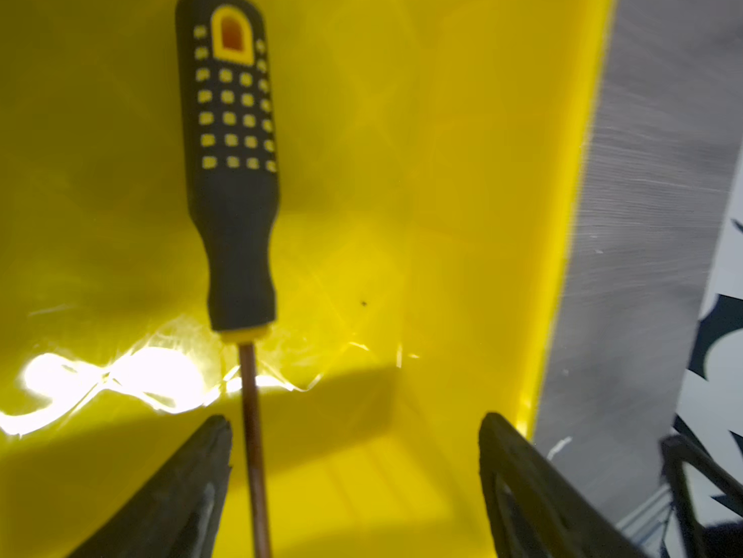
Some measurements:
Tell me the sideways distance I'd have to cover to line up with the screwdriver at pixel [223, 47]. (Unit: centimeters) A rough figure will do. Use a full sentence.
To line the gripper up with the screwdriver at pixel [223, 47], it needs to move 3 centimeters left.

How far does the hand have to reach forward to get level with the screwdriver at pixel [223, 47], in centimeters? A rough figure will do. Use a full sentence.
In the pointing direction, the distance still to close between the jaws and the screwdriver at pixel [223, 47] is 4 centimeters.

